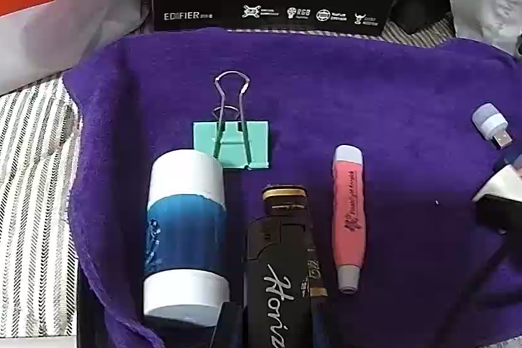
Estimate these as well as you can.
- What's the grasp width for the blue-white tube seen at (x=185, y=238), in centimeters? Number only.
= 3.3
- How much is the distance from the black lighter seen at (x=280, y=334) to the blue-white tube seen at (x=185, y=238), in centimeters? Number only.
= 6.1
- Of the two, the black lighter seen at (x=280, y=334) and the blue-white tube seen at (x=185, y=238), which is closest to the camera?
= black lighter
